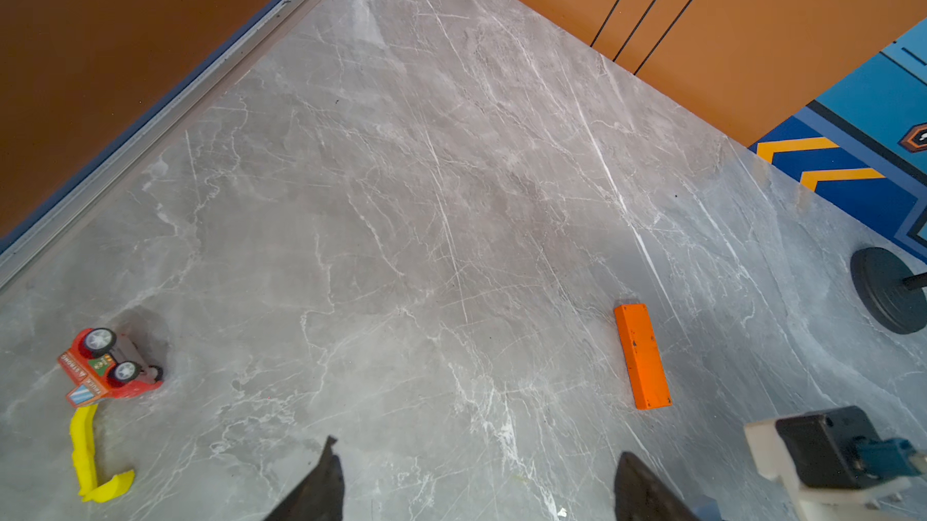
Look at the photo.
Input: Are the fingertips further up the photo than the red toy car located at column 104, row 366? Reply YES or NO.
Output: NO
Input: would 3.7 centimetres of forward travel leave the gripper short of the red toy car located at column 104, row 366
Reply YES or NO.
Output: YES
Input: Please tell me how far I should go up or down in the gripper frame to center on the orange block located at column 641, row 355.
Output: down by 4.6 inches
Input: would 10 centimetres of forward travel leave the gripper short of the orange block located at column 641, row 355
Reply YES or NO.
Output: YES
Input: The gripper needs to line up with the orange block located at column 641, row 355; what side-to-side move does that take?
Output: right by 5.7 inches
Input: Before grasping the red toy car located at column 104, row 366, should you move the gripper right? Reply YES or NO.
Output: NO
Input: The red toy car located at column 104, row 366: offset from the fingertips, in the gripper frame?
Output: left by 8.6 inches, then down by 1.7 inches, then forward by 3.6 inches
